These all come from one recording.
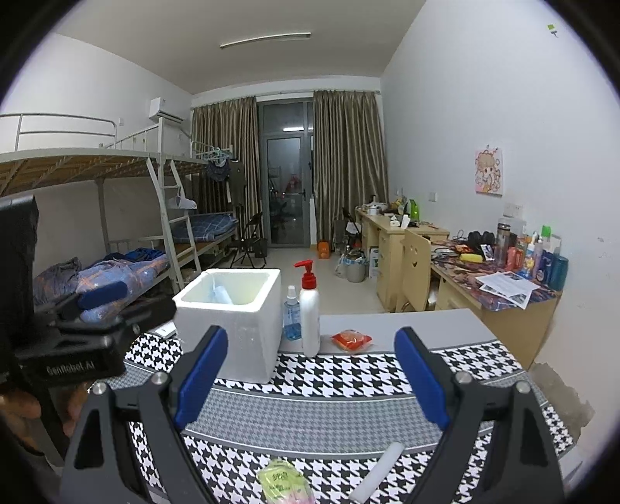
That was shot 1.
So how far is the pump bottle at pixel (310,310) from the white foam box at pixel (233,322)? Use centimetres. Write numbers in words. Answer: fifteen centimetres
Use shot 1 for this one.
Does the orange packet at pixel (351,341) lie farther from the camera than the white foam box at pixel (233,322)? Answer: yes
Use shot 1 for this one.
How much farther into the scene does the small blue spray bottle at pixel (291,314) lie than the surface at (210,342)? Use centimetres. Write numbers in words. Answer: forty-two centimetres
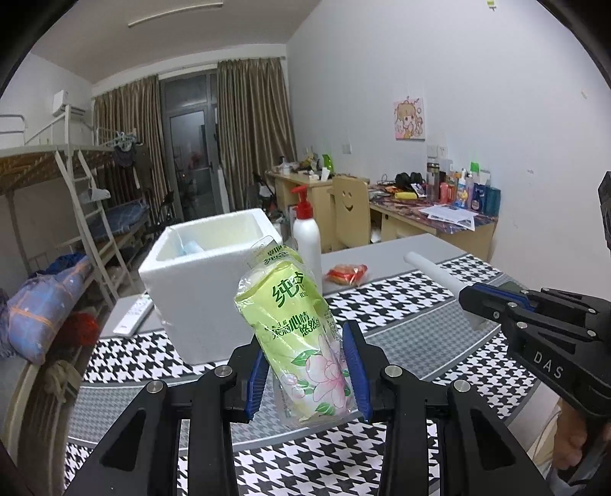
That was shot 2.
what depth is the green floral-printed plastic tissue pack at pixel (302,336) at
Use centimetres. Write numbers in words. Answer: nine centimetres
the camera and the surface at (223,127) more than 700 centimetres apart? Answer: no
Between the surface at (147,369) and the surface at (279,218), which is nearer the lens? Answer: the surface at (147,369)
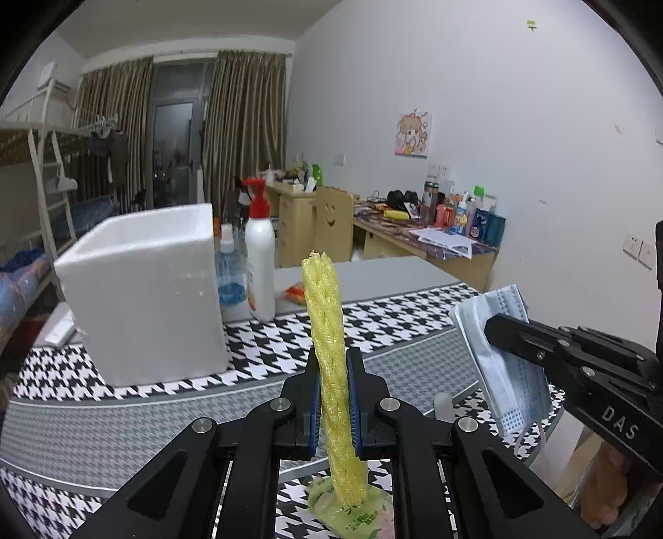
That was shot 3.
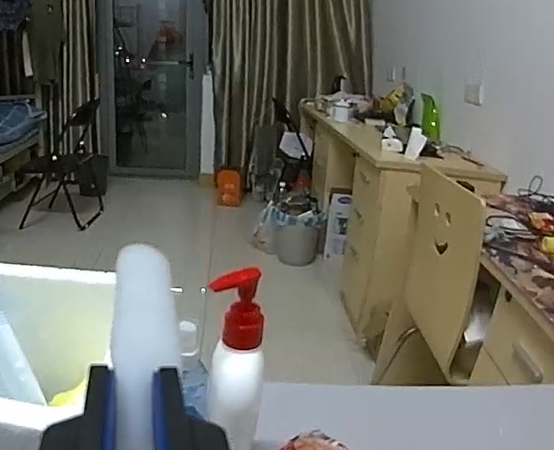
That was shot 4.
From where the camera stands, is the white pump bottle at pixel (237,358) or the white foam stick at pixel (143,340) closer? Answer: the white foam stick
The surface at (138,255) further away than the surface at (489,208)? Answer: no
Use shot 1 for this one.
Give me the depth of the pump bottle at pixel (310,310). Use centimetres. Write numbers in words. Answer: forty-four centimetres
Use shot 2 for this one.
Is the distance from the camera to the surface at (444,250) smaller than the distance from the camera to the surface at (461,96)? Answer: yes
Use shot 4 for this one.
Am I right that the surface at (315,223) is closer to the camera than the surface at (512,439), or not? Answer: no
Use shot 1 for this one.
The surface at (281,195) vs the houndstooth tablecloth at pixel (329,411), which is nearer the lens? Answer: the houndstooth tablecloth at pixel (329,411)
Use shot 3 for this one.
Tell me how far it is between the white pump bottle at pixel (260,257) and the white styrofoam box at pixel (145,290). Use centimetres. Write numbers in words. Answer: sixteen centimetres
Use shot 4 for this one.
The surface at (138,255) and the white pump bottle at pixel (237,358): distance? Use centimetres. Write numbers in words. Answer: seventeen centimetres
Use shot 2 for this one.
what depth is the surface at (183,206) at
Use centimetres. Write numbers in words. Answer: three hundred fifty centimetres
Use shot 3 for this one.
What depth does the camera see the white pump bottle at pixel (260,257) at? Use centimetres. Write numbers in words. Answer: thirty-two centimetres
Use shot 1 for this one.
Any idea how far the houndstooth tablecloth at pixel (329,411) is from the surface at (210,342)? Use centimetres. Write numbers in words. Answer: thirty-two centimetres
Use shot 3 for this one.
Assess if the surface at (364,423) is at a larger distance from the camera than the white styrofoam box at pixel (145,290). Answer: no
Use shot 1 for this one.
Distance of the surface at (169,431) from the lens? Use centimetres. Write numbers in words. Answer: five centimetres
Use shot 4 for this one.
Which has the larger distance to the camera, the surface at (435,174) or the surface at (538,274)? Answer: the surface at (435,174)
